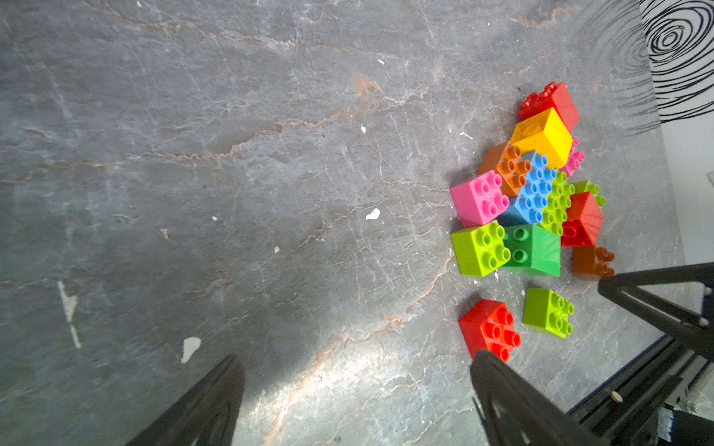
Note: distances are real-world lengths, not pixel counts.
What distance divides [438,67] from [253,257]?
199 mm

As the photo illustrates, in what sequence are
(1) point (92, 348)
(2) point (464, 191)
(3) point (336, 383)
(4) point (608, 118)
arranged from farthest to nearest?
(4) point (608, 118)
(2) point (464, 191)
(3) point (336, 383)
(1) point (92, 348)

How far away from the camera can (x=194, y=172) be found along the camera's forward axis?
0.121 metres

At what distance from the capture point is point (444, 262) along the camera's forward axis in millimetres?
188

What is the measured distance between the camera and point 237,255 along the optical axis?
0.414 ft

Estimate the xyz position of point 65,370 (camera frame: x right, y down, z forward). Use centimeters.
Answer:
(-11.1, 5.2, 9.6)

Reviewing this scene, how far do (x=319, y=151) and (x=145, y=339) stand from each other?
120 mm

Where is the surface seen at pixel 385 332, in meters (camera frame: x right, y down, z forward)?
(0.019, 0.065, 0.159)

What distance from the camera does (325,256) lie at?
14.7 centimetres

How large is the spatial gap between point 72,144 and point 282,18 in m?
0.121

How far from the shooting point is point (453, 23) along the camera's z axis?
0.726 ft

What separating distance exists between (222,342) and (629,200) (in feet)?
1.716

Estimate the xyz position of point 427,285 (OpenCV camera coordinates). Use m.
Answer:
(0.051, 0.041, 0.178)

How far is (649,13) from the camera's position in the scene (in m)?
0.499

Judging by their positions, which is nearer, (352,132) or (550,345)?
(352,132)

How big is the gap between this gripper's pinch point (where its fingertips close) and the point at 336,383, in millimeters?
58

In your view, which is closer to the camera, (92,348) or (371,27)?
(92,348)

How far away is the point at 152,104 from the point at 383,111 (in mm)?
131

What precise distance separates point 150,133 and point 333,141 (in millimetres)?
91

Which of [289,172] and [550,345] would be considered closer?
[289,172]

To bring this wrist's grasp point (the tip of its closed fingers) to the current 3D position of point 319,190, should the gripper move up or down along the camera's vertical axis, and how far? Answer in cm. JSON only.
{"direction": "up", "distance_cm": 6.9}

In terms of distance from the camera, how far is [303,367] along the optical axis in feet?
0.442

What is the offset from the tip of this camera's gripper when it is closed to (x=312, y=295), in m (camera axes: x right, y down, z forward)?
(-0.024, -0.013, 0.046)

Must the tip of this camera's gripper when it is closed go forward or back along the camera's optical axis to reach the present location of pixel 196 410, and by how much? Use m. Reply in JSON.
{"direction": "back", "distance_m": 0.026}

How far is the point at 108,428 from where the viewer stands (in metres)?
0.099

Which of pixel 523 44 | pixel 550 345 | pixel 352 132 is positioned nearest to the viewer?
pixel 352 132

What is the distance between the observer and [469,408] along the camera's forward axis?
0.184 metres
